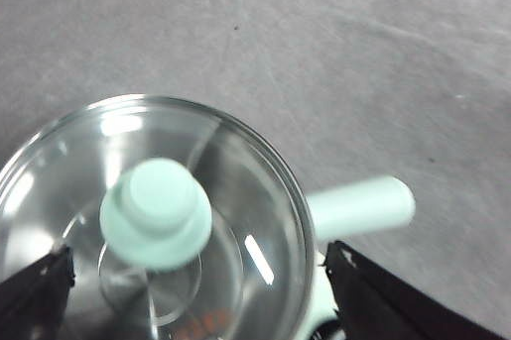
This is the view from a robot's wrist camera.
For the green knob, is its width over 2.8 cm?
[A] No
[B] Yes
B
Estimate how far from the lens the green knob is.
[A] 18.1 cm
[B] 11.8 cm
A
